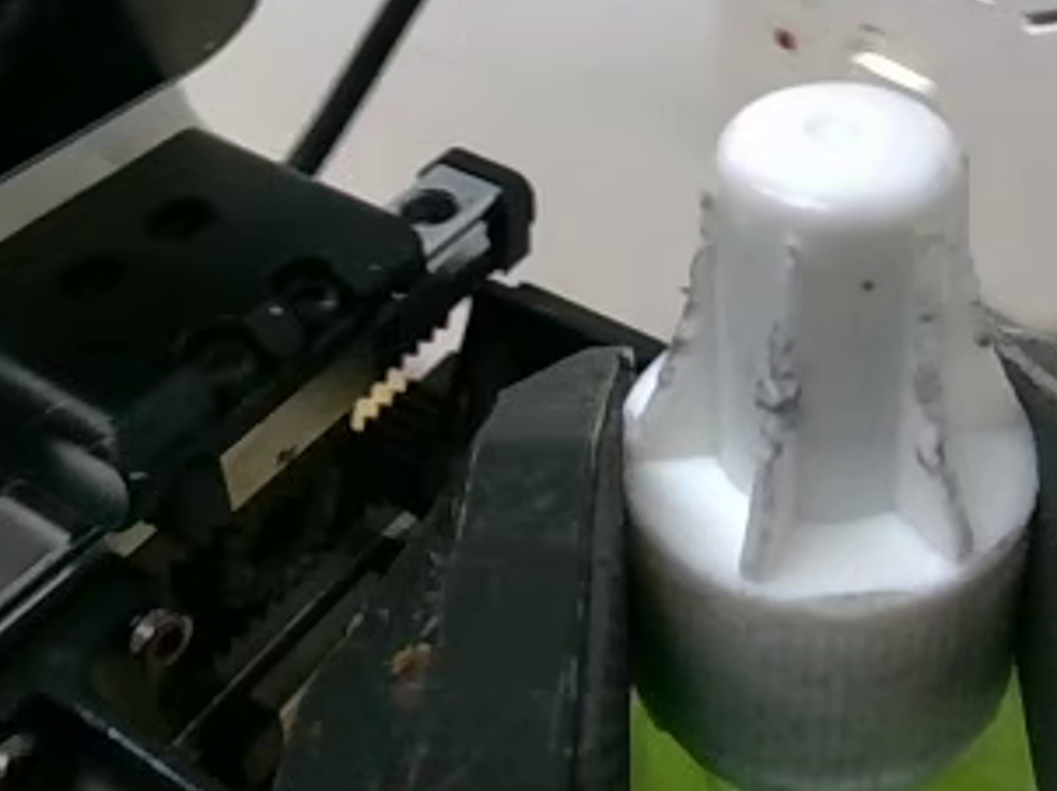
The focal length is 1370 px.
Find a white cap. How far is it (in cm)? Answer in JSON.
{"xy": [834, 474], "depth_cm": 7.7}
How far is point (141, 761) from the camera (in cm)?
10.2
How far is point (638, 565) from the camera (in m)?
0.081
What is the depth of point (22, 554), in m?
0.110
